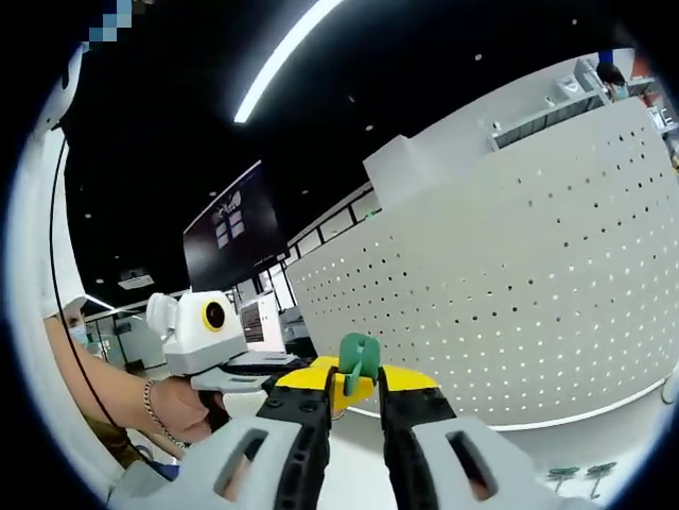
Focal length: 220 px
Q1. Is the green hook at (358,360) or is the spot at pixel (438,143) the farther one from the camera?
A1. spot at pixel (438,143)

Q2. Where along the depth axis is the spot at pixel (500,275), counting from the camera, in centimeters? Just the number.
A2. 20.8

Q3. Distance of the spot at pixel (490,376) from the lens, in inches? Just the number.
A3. 8.9

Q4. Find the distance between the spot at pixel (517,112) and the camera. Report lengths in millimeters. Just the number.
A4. 1589

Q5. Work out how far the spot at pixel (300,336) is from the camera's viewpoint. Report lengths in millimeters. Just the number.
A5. 2976

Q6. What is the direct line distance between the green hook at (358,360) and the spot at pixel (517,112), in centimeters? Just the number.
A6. 294.3

